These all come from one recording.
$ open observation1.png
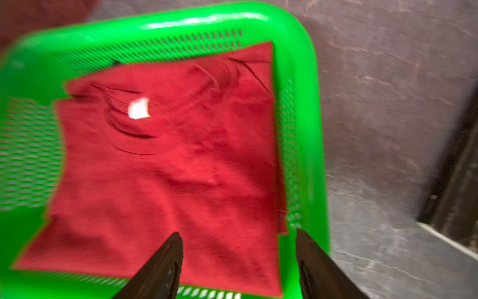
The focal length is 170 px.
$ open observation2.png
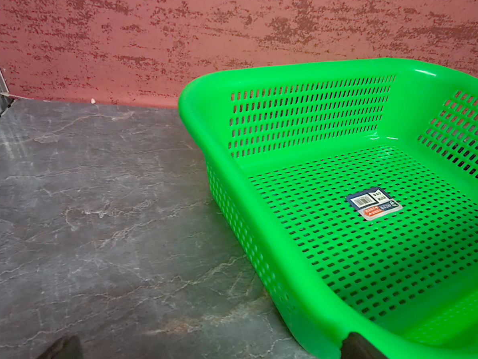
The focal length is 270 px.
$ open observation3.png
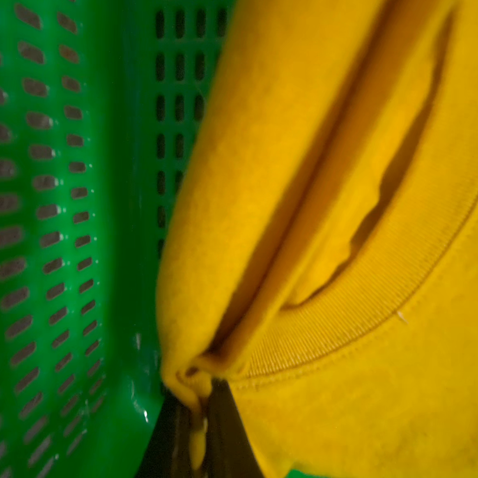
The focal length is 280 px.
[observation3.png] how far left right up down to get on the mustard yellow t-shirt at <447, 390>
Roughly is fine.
97 mm right, then 13 mm down

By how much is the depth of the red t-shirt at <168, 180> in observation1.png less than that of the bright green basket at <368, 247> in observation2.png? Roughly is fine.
64 mm

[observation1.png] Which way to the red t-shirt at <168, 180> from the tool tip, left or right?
left

